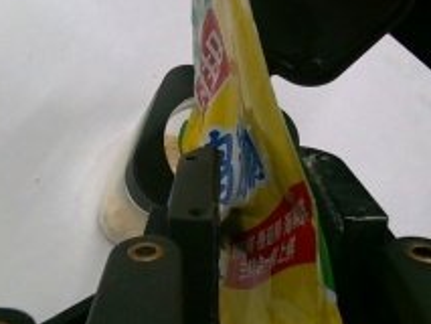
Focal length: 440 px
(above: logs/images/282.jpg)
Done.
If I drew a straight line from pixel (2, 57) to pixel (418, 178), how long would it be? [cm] Somewhere around 32.2 cm.
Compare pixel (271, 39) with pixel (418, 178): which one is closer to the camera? Pixel (271, 39) is nearer the lens.
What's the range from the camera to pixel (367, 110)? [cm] Roughly 37.1 cm from the viewpoint.
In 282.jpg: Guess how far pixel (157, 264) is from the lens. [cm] About 7.0 cm from the camera.
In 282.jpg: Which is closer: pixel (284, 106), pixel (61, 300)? Pixel (61, 300), I think.
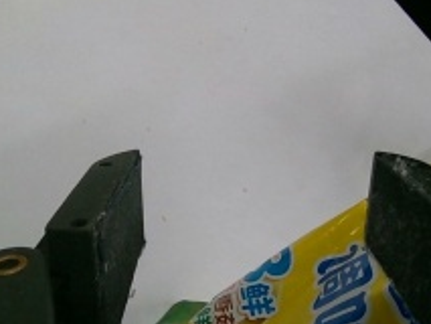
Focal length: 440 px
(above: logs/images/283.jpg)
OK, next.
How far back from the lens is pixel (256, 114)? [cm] Roughly 32.5 cm.
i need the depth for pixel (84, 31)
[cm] 28.3 cm.
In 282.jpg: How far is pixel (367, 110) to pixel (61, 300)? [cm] Somewhere around 28.0 cm.
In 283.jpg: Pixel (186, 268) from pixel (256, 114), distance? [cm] About 13.7 cm, straight-line.
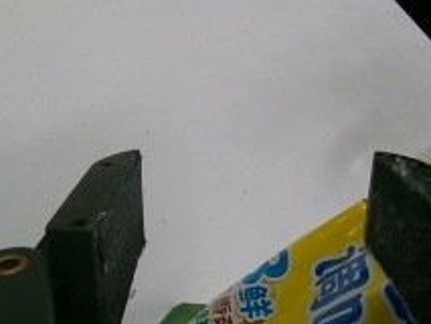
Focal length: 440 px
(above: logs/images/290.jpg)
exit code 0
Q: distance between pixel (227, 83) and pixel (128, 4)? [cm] Estimated: 9.1 cm.
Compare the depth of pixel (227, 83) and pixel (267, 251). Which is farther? Pixel (227, 83), by depth.
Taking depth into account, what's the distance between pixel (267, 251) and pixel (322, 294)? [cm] I get 14.3 cm.
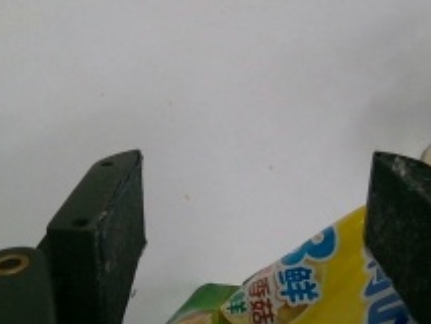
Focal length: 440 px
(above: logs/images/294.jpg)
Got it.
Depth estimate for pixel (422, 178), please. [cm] 8.3 cm, roughly.
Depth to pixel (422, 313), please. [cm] 7.5 cm, roughly.
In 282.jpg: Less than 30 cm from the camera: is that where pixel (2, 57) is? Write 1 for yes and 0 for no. 1
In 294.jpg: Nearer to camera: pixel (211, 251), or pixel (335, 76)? Pixel (211, 251), by the look of it.
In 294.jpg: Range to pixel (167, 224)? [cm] It's 21.7 cm away.
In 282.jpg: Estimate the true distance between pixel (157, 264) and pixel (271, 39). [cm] Roughly 15.3 cm.
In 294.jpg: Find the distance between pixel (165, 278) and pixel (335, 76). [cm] About 22.1 cm.
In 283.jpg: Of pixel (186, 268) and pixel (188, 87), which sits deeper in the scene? Pixel (188, 87) is farther.
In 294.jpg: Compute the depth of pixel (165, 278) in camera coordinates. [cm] Pixel (165, 278) sits about 20.3 cm away.
